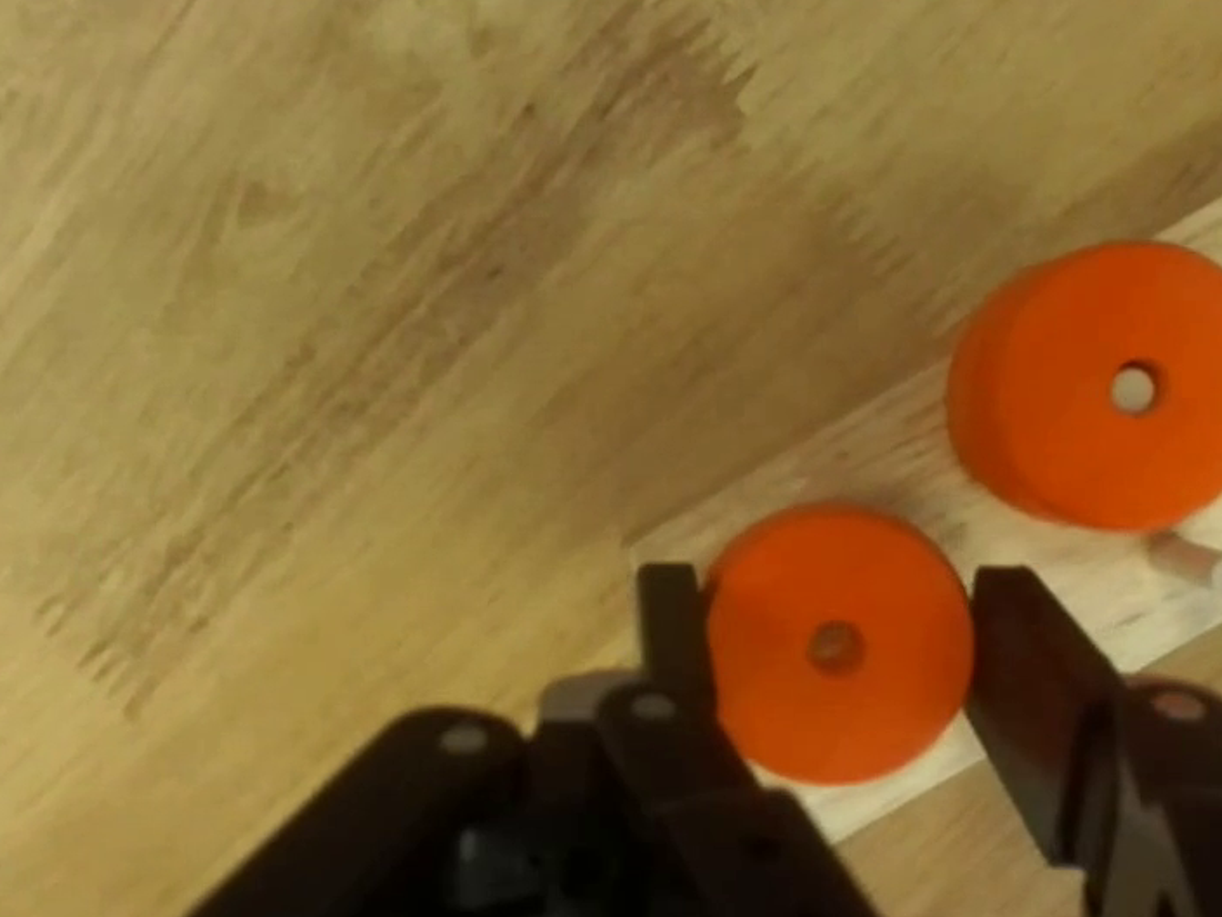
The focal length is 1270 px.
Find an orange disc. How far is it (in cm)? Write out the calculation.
Pixel: (842, 645)
Edges: (820, 504), (861, 780)
Apparent size = sqrt((861 - 820)**2 + (780 - 504)**2) = 279 px
Real size ~ 3.4 cm
Depth = focal length * real size / apparent size = 1270 * 3.4 / 279 = 15.5 cm
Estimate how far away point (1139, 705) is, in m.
0.126
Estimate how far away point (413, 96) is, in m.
0.187
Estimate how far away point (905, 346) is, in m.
0.191
